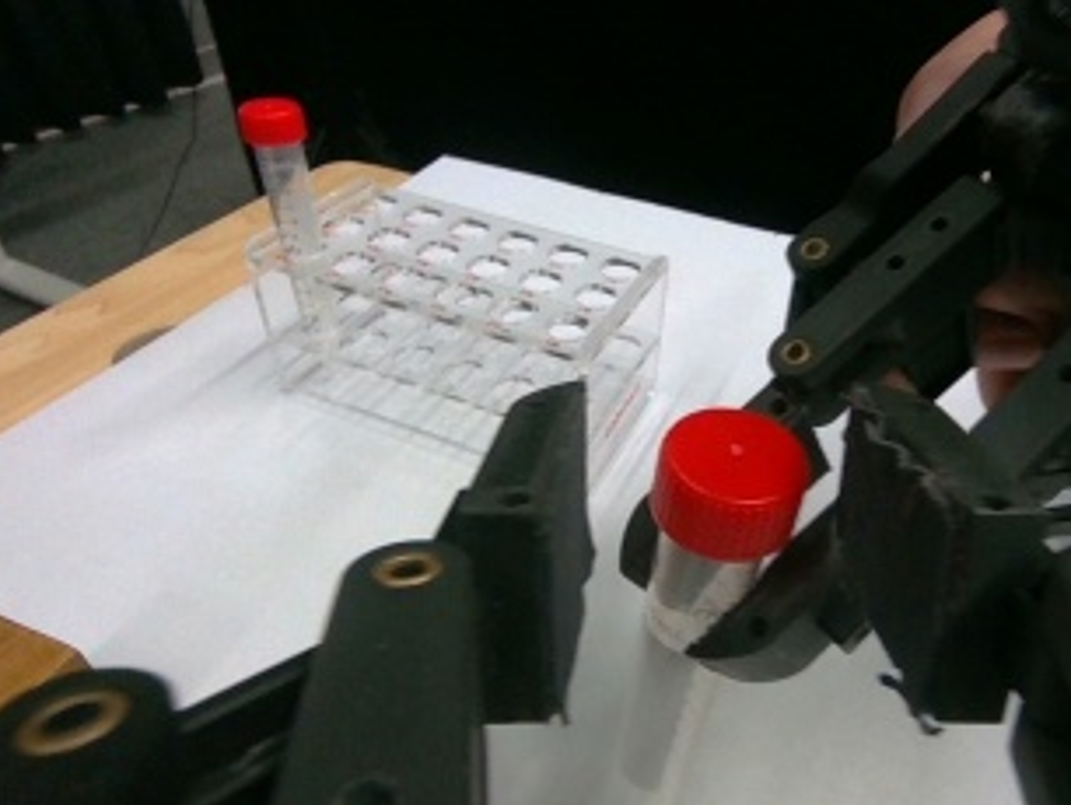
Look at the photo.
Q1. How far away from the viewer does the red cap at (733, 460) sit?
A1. About 10.5 centimeters.

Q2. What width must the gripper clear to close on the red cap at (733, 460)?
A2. About 2.0 centimeters.

